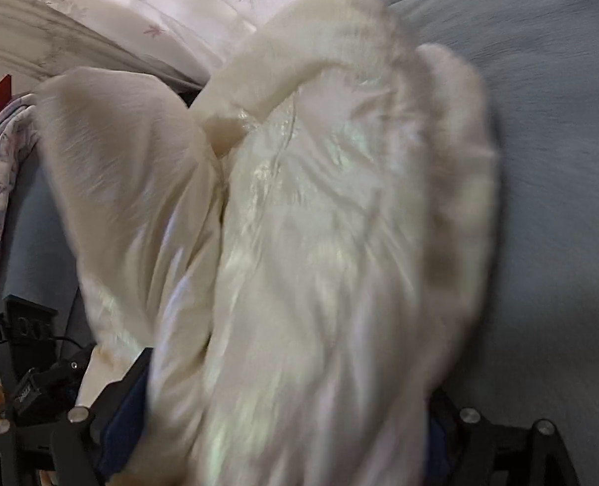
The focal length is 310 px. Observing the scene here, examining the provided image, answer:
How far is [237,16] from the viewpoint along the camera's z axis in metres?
0.709

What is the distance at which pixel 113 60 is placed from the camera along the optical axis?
2.660 ft

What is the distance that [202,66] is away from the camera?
0.882 metres

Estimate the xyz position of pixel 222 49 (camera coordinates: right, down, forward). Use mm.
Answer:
(-233, -636, 826)

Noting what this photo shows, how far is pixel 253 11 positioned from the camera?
2.261ft

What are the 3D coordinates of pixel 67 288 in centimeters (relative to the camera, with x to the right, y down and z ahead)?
(-53.1, 9.5, 54.7)

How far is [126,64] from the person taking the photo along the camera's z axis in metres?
0.831

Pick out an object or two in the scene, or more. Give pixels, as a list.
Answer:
- jacket [312, 275]

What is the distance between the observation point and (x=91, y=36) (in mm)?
703

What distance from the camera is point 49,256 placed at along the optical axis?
509mm

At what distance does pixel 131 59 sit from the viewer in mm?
815
